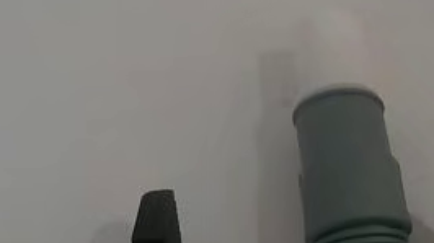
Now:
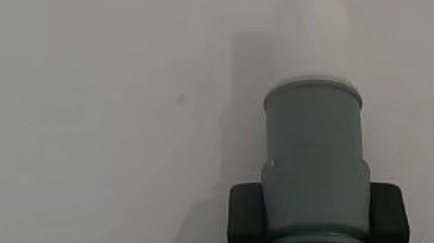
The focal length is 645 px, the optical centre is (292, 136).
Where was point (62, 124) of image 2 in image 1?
[178, 133]
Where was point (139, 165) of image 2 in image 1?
[247, 169]
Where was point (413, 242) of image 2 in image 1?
out of view
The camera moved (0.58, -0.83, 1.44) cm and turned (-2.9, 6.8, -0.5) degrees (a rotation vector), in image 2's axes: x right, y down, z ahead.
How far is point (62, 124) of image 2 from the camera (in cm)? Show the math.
Same point in image 1: (178, 133)
Lens distortion: small
Corrected for the turn = (178, 133) rotated by (2.9, -6.8, 0.5) degrees = (97, 98)
Disparity in x = 97 - 62 = 35 px
Pixels from centre = 97 - 292 = -195 px
Depth = (focal length * move right - pixels from centre * move ahead) / disparity = (645 * 0.58 - (-195) * 1.44) / 35 = (374.1 - (-280.8)) / 35 = 654.9 / 35 = 18.7 cm
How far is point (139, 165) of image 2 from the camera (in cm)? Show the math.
Same point in image 1: (247, 169)
Lens distortion: small
Corrected for the turn = (247, 169) rotated by (2.9, -6.8, 0.5) degrees = (169, 136)
Disparity in x = 169 - 139 = 30 px
Pixels from centre = 169 - 292 = -123 px
Depth = (focal length * move right - pixels from centre * move ahead) / disparity = (645 * 0.58 - (-123) * 1.44) / 30 = (374.1 - (-177.12)) / 30 = 551.22 / 30 = 18.4 cm
